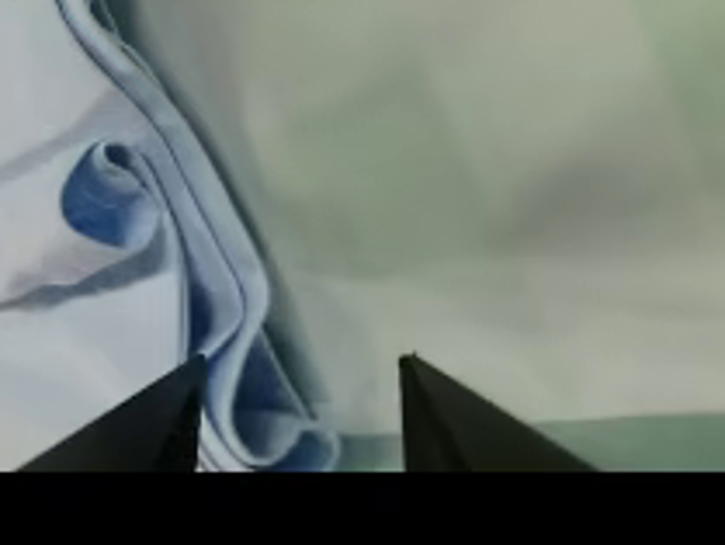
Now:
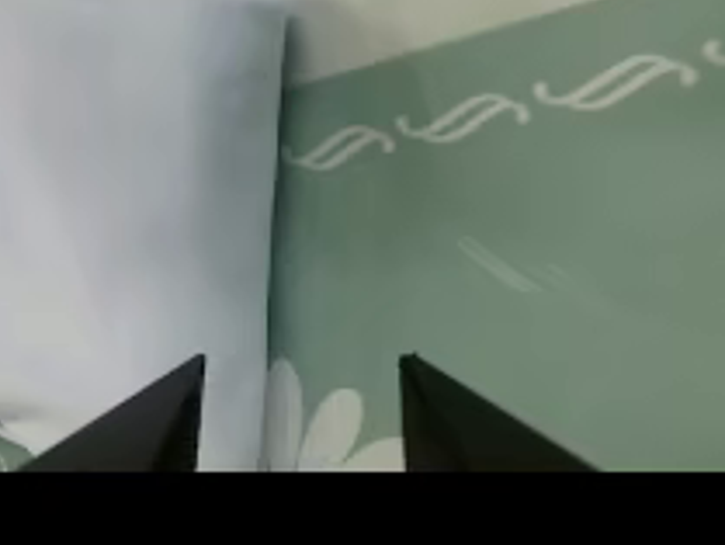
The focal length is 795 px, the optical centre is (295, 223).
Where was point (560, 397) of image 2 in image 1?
out of view
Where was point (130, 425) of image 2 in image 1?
on the gripper
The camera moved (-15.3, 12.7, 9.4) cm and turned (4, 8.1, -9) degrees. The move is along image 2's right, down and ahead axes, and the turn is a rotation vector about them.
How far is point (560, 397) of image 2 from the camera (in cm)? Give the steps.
Match in image 1: out of view, so can't triangulate
Depth by eye ~ 19.7 cm
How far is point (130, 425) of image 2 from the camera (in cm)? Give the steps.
Match in image 1: it moves with the camera, so can't triangulate
Depth by eye ~ 14.9 cm
